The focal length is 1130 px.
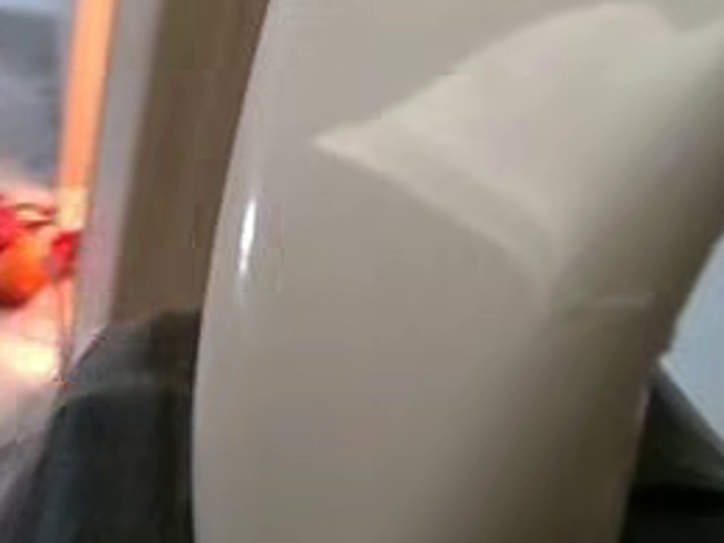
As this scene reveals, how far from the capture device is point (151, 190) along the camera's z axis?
1017 millimetres

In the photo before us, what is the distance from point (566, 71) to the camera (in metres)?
0.084

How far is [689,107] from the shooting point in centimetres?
8.0

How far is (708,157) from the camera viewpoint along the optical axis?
0.083 meters
